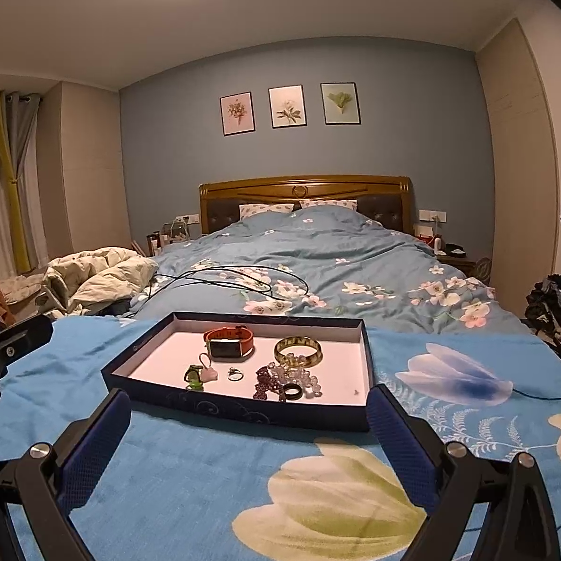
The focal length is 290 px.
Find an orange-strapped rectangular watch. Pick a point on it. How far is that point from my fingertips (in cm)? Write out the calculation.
Where the fingertips would meet: at (249, 390), depth ≈ 12.9 cm
Orange-strapped rectangular watch: at (227, 342), depth ≈ 37.1 cm
Ahead = object depth − fingertip depth = 37.1 − 12.9 = 24.2 cm
Right of the fingertips ≈ -2.6 cm
Down from the fingertips ≈ 0.4 cm
Distance = √(ahead² + right² + down²) = √(24.2² + (-2.6)² + 0.4²) = 24.3 cm
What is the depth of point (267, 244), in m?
1.28
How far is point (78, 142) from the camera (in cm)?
201.9
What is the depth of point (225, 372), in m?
0.35
